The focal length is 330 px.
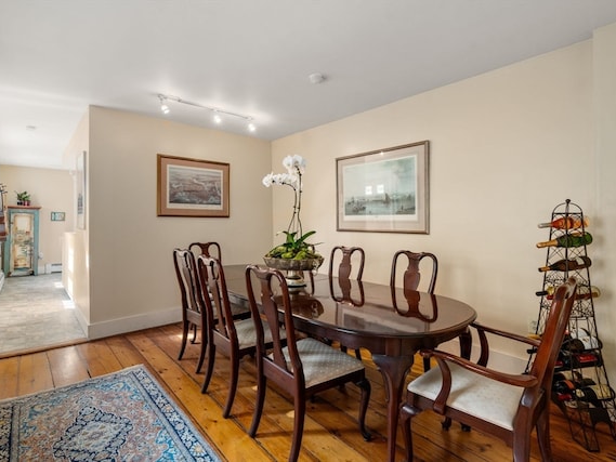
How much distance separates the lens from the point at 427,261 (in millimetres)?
3191

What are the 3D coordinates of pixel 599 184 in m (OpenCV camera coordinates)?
(1.84, -0.29, 2.18)

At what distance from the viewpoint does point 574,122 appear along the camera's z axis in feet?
7.85

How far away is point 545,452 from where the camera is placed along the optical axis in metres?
1.51

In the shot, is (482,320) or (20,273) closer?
(482,320)

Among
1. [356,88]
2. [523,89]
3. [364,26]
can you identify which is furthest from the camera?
[356,88]

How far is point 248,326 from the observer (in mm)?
2438

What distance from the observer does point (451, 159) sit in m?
3.02

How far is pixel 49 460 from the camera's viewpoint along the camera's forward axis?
5.37ft

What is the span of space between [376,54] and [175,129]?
8.56ft

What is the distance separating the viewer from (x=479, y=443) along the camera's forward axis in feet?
6.22

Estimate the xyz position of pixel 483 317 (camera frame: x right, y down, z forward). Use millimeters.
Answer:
(1466, 727, 2840)

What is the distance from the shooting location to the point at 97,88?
293 centimetres

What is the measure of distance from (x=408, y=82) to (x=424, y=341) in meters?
2.38

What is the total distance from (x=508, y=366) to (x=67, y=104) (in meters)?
4.77

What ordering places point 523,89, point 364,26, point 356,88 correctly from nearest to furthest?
point 364,26 < point 523,89 < point 356,88

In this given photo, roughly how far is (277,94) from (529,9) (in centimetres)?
201

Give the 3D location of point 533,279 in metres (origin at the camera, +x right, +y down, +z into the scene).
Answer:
(1.70, 0.37, 2.57)

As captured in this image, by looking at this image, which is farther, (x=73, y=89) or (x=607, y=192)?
(x=73, y=89)

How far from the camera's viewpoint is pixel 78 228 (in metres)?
4.19

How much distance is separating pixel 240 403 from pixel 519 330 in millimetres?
2172

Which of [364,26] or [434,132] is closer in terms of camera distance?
[364,26]

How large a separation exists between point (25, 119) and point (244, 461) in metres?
4.50
